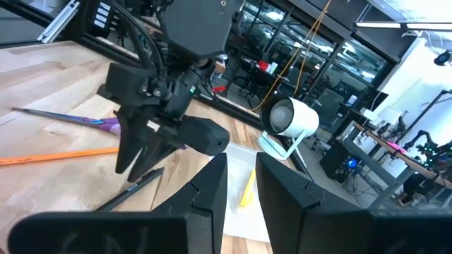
### What left-right shift would put the TCP in line with the orange pencil? No need to be exact. Tell me briefly.
Just about 242 mm to the left.

### From the jaws, how far left or right is the purple-handled scissors? No need to be exact. Tell me briefly.
Looks like 209 mm to the left.

### In the approach direction, what's the distance between the fingertips and the orange pencil? No need to be exact. Tell me briefly.
131 mm or so.

### How far off is the purple-handled scissors from whoever took this picture? No need to be exact. Tell me briefly.
Around 383 mm.

